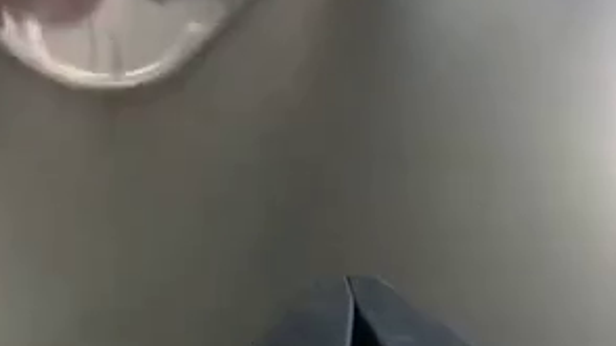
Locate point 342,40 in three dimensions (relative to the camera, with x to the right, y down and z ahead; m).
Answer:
(0.011, -0.042, 0.216)

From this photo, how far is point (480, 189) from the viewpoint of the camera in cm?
20.2

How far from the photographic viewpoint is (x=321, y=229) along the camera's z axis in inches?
7.11

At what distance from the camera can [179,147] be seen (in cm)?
18.1

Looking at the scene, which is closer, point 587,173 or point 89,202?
point 89,202

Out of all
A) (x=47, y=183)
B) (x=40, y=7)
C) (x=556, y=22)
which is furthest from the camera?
(x=556, y=22)

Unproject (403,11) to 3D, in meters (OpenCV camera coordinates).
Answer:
(0.032, -0.054, 0.231)

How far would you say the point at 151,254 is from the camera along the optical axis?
6.48 inches

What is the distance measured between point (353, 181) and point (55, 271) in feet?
0.270

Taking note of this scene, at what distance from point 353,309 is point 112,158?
4.09 inches

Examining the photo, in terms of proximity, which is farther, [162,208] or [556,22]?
[556,22]

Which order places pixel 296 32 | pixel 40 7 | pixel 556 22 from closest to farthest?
pixel 40 7 → pixel 296 32 → pixel 556 22

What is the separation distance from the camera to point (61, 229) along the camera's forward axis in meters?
0.161

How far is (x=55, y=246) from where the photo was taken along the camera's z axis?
0.521 feet

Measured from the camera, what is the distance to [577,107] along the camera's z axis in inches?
9.06

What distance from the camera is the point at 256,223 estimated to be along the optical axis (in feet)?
0.579

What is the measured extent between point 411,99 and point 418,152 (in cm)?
1.9

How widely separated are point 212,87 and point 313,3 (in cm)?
5.0

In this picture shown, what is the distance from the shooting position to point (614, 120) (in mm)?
232

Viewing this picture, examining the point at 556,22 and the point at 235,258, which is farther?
the point at 556,22

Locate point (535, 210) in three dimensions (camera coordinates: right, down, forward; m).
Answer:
(0.067, 0.011, 0.204)

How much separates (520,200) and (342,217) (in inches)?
2.26

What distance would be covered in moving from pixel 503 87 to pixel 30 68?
14.6cm
